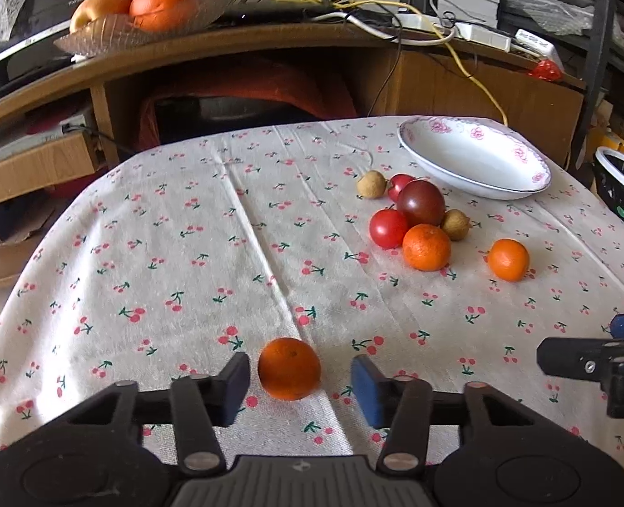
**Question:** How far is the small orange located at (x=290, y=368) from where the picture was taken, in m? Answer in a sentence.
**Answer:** The camera sees the small orange located at (x=290, y=368) at a depth of 0.139 meters.

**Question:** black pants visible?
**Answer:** no

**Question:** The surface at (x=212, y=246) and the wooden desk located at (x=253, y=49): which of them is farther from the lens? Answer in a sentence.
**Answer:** In this photo, of the surface at (x=212, y=246) and the wooden desk located at (x=253, y=49), the more distant one is the wooden desk located at (x=253, y=49).

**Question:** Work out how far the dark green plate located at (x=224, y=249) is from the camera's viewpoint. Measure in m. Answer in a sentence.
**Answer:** I don't see any dark green plate in this image.

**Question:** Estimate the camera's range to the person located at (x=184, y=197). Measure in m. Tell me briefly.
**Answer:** I can't spot any person.

